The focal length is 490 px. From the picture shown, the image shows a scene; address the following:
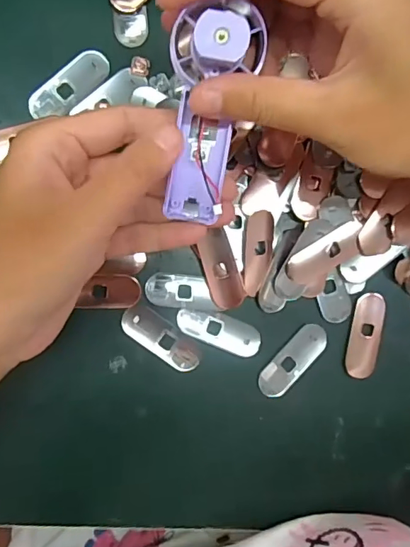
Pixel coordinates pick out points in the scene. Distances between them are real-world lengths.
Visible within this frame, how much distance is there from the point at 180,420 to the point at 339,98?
193 millimetres

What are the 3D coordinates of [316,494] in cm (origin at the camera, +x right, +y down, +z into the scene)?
(6.5, 13.0, 30.2)

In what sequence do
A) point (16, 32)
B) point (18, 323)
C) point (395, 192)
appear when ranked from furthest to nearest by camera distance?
point (395, 192)
point (16, 32)
point (18, 323)

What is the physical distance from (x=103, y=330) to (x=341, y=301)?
14.0 cm

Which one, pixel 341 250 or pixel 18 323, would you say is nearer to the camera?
pixel 18 323

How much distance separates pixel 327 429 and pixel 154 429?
103 millimetres

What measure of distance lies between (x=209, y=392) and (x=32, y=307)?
138 millimetres

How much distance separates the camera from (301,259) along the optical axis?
28.7 cm

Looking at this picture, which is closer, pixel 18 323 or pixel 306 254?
pixel 18 323

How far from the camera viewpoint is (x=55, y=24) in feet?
0.848

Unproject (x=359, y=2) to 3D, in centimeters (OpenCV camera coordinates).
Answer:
(5.1, -9.1, 16.4)

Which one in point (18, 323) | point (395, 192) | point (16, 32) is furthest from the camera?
point (395, 192)

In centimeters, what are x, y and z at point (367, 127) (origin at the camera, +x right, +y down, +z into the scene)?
(6.0, -5.5, 18.5)

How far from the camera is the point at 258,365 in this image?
289 millimetres

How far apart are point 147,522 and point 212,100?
0.238 m

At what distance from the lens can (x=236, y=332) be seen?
28.5cm

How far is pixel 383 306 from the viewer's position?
30.1cm

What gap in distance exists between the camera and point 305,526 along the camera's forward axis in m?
0.285

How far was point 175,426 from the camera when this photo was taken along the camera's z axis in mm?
288

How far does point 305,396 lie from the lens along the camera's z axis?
297 millimetres

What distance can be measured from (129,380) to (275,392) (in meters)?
0.085

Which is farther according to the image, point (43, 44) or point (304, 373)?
point (304, 373)

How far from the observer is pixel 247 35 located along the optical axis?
0.186 meters
